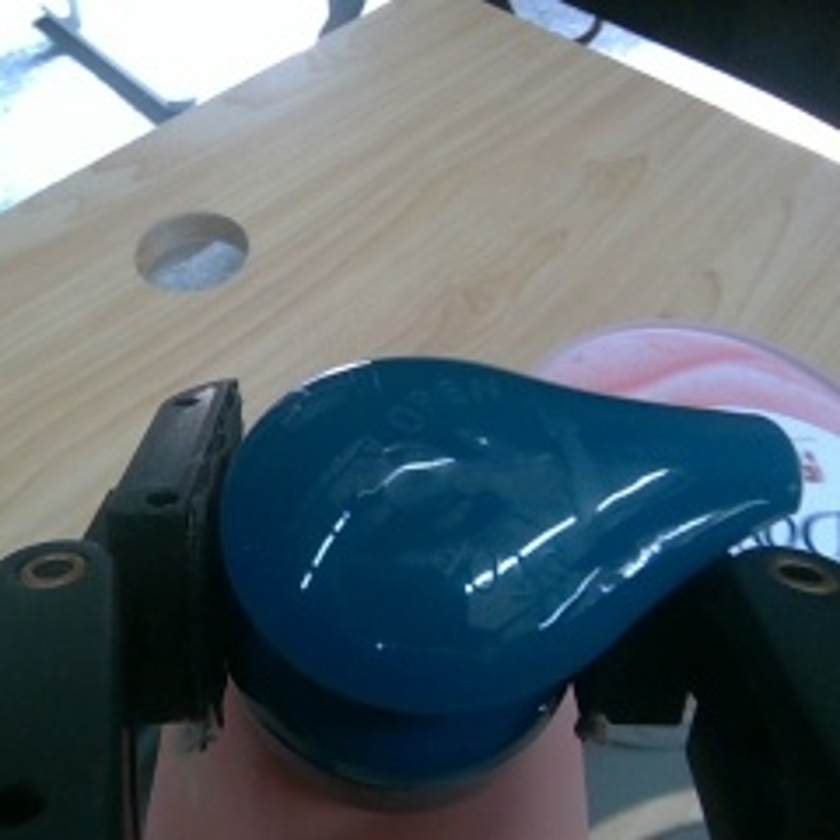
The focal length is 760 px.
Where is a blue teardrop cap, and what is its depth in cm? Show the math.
Pixel: (474, 509)
Edges: (222, 497), (679, 584)
Size in pixels = sqrt((679 - 222)^2 + (584 - 497)^2) = 465 px
Actual size: about 4.7 cm
Depth = focal length * actual size / size in pixels = 760 * 4.7 / 465 = 7.7 cm
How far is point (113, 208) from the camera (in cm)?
35.1
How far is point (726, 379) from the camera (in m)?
0.192
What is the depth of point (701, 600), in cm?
7.5
